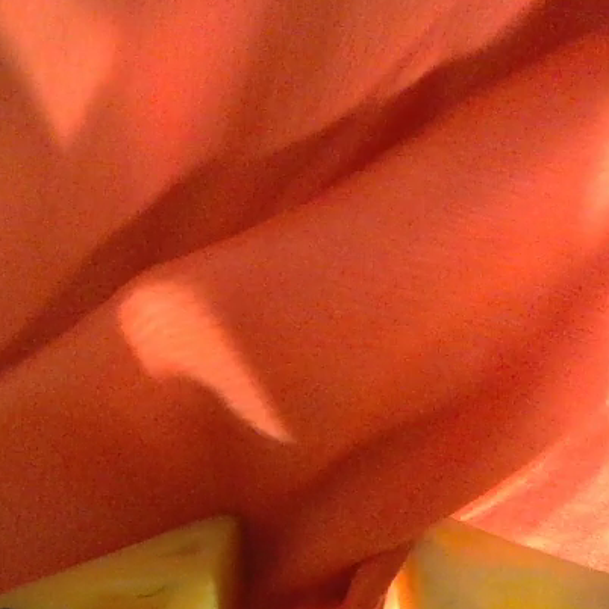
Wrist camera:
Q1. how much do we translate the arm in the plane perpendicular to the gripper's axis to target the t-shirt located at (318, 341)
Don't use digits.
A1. Left zero centimetres, up three centimetres

